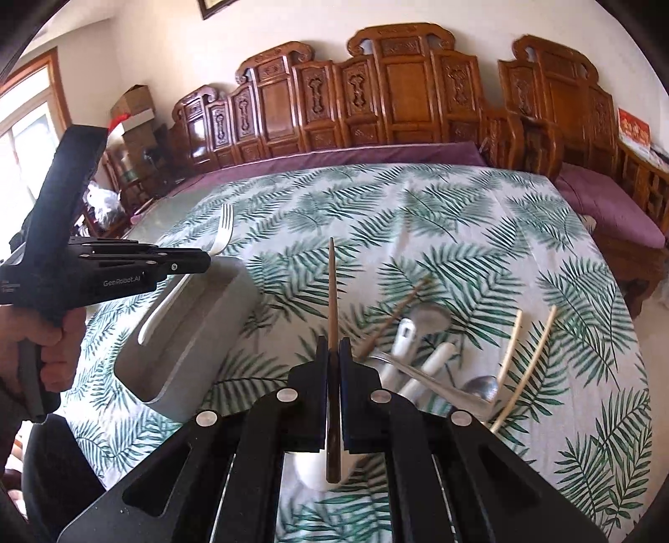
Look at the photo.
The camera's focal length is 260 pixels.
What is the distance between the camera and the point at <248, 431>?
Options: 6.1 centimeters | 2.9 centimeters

6.1 centimeters

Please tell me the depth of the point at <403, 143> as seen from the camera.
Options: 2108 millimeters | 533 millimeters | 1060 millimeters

1060 millimeters

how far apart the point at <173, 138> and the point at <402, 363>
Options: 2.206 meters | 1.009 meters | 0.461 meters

2.206 meters

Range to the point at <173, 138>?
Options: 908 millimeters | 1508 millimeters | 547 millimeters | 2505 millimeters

1508 millimeters

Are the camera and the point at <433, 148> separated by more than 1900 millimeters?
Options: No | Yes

No

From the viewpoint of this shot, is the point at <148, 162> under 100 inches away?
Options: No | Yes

Yes

